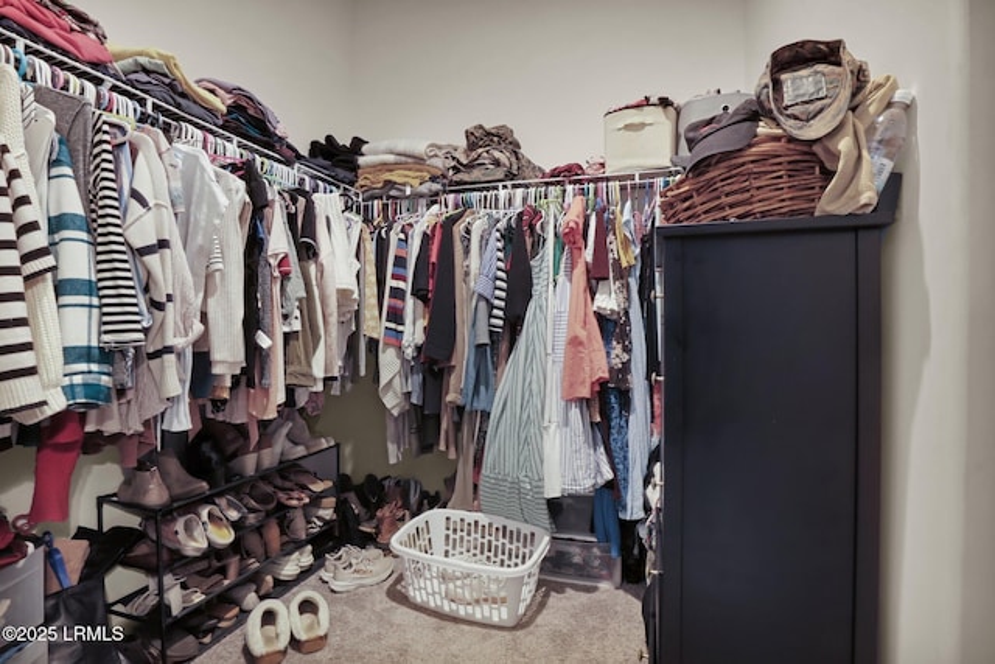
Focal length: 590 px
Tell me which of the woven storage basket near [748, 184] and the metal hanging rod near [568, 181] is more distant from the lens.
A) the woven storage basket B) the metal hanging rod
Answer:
B) the metal hanging rod
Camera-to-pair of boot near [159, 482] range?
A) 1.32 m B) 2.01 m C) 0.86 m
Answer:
B) 2.01 m
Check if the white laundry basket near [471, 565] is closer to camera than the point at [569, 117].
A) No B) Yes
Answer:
B) Yes
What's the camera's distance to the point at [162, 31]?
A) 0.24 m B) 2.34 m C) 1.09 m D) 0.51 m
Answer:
B) 2.34 m
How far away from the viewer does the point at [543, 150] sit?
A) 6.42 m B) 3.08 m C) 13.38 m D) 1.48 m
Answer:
B) 3.08 m
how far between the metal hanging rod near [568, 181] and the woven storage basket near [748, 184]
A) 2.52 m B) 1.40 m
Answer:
B) 1.40 m
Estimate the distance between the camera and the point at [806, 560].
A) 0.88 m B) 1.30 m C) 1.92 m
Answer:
B) 1.30 m
